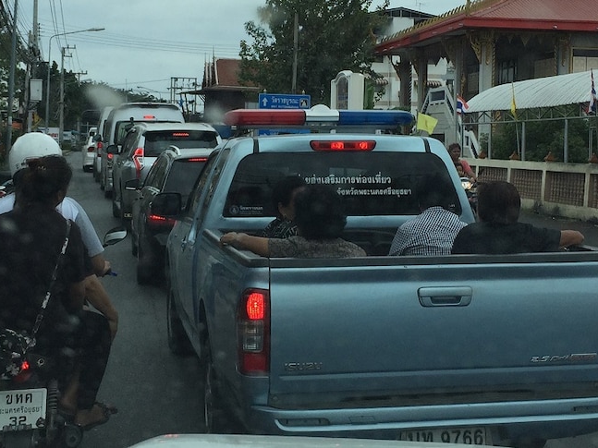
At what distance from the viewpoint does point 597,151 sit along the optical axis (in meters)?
25.4

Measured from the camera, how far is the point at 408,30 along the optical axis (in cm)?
4429

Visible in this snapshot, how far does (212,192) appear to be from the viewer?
6.53m

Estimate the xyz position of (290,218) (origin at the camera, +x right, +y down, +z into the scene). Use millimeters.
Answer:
(-51, -34, 5980)

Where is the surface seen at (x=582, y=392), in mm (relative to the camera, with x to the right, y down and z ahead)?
(1298, 770, 4517)

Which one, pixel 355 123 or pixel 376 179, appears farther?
pixel 355 123

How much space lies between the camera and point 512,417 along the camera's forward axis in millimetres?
4370

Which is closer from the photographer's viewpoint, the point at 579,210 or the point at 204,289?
the point at 204,289

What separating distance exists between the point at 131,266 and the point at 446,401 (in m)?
9.49

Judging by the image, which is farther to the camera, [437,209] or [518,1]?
[518,1]

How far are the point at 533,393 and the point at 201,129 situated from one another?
13.5 meters

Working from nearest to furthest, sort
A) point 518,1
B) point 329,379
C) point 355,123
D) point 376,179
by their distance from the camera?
point 329,379 → point 376,179 → point 355,123 → point 518,1

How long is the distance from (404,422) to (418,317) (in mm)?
461

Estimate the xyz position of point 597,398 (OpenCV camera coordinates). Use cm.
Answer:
(136, 80, 450)

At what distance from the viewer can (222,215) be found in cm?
638

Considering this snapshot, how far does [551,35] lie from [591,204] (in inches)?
799

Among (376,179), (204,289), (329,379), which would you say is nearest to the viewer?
(329,379)

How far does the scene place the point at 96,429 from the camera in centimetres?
602

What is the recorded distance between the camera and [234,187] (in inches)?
254

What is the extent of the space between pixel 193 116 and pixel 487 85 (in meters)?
34.1

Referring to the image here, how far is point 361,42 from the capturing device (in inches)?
1744

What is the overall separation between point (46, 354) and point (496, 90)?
28.2 m

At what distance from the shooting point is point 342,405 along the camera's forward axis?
4283 mm
